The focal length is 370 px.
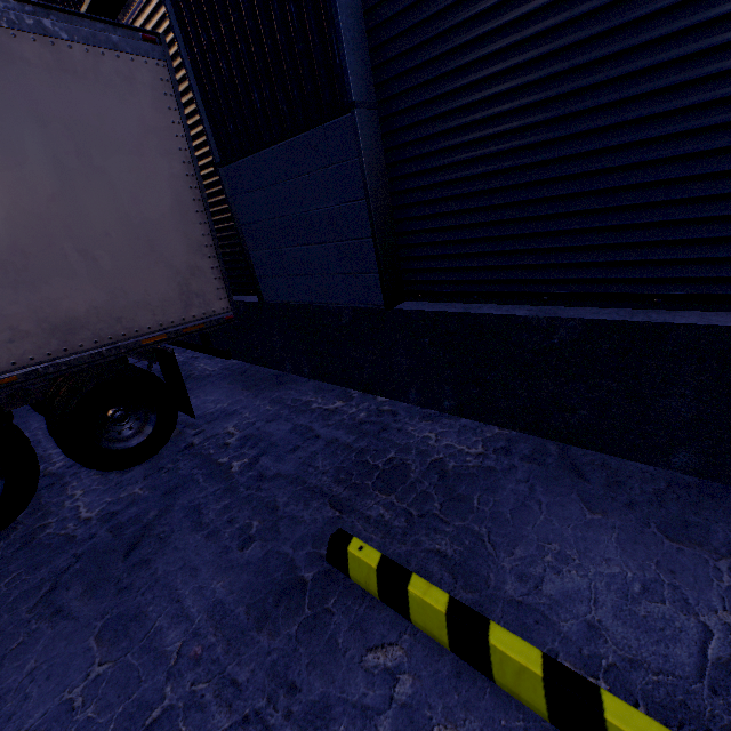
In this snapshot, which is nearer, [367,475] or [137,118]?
[367,475]

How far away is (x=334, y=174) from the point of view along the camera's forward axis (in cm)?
302

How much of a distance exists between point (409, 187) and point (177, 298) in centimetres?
271

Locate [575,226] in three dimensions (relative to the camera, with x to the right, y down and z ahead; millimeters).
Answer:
(1304, -863, 2273)

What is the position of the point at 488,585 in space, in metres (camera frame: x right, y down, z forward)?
(0.72, 1.29, 2.15)

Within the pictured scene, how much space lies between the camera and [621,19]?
1.78m

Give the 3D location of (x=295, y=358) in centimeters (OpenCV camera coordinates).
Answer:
(-89, -9, 466)

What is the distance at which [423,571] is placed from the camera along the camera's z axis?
2289 millimetres

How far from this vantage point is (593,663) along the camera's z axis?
1.72 metres

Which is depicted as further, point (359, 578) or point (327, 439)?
point (327, 439)

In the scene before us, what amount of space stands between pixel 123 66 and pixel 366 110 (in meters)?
2.47

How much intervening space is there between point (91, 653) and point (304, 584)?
124 cm

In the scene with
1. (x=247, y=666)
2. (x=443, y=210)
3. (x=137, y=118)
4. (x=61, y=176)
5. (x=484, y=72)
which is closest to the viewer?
(x=247, y=666)

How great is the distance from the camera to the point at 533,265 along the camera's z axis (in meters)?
2.53

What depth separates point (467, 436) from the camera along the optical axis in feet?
11.6

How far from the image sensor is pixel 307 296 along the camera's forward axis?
3947 mm

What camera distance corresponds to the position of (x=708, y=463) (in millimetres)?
2178

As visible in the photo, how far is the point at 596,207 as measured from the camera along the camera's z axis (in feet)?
7.09

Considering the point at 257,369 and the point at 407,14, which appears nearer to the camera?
the point at 407,14

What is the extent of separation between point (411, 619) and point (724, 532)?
1991 millimetres

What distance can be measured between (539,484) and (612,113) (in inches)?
95.5

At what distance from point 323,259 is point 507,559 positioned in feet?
9.42

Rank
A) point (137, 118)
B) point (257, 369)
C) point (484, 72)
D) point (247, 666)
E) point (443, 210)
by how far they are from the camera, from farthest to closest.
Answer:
point (257, 369), point (137, 118), point (443, 210), point (484, 72), point (247, 666)
